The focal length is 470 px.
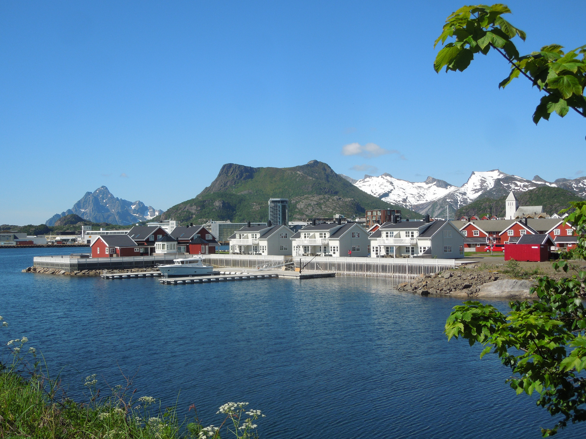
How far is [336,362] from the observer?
2409 cm

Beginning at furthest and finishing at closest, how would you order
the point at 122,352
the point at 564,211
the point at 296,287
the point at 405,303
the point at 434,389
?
the point at 296,287
the point at 405,303
the point at 122,352
the point at 434,389
the point at 564,211

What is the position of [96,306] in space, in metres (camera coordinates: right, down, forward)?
(-18.63, 8.23, 44.16)

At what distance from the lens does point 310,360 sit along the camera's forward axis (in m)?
24.5

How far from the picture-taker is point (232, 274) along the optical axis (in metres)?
69.4

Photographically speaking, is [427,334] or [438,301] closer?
[427,334]

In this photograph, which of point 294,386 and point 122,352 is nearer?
point 294,386

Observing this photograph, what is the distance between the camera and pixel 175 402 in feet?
61.6

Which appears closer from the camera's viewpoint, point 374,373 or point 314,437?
point 314,437

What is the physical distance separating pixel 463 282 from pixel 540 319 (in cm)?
4485

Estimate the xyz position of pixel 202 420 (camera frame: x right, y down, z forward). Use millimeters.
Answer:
(-3258, 7255, 16781)

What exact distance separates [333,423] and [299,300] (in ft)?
91.9

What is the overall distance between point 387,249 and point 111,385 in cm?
5639

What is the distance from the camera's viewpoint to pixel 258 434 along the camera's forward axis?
16031 mm

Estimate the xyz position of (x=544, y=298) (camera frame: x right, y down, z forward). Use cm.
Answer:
(406, 128, 752)

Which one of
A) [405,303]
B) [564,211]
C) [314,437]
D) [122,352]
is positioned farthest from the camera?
[405,303]

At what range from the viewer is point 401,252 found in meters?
70.2

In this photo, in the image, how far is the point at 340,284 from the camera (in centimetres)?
5769

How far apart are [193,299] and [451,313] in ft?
146

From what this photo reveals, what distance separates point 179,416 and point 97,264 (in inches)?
2660

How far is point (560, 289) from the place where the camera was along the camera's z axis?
730 centimetres

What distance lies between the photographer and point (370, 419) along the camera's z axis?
17344 millimetres

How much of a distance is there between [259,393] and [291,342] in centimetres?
874
